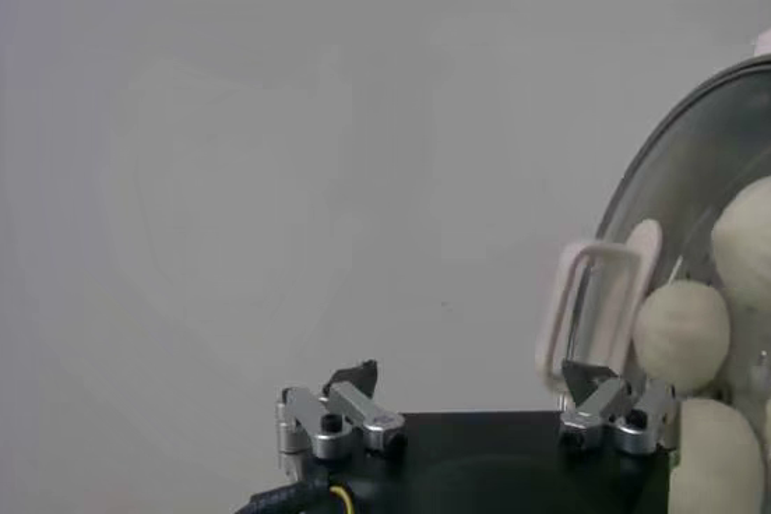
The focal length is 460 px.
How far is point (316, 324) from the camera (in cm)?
56.1
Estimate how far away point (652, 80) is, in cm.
53.1
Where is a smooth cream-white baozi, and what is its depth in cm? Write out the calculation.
Location: (682, 326)
Edges: (681, 281), (681, 391)
Span in pixels = 391 - 281 = 110 px
Physical span ≈ 7.6 cm
Depth = focal length · physical span / span in pixels = 460 · 7.6 / 110 = 31.8 cm
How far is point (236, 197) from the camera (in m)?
0.545
